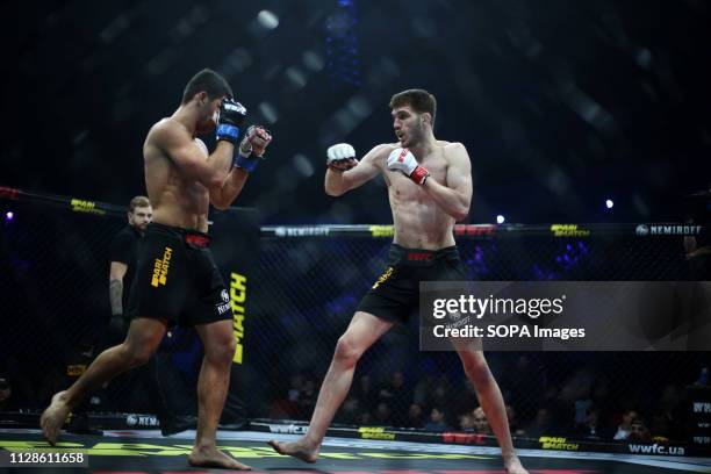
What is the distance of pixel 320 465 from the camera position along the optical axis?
3480 millimetres

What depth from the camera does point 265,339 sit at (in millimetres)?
7949

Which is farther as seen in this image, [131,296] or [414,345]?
[414,345]

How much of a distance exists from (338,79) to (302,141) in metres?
1.04

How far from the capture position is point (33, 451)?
11.4 ft

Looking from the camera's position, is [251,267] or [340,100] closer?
[251,267]

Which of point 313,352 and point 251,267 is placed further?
point 313,352

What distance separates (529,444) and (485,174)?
613cm

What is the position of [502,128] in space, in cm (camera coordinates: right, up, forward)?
(189, 139, 1002)

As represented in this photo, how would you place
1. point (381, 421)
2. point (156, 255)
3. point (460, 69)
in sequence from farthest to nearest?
point (460, 69)
point (381, 421)
point (156, 255)

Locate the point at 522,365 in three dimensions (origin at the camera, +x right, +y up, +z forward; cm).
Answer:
(150, -115, 702)

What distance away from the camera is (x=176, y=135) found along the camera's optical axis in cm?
303

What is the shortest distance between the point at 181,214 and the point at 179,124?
0.36 metres

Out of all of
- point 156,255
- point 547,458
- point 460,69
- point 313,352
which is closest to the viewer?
point 156,255

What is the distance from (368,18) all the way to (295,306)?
3591 mm

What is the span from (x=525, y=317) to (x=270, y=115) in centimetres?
538

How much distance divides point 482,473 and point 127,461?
5.06 feet

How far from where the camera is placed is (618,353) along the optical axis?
7395 mm

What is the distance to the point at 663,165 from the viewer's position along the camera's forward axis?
9398 mm

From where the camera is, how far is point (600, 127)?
9.44m

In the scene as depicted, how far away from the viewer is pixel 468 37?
375 inches

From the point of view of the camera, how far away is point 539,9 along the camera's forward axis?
28.9ft

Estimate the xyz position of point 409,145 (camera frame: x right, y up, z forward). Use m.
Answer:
(0.24, 0.41, 3.52)
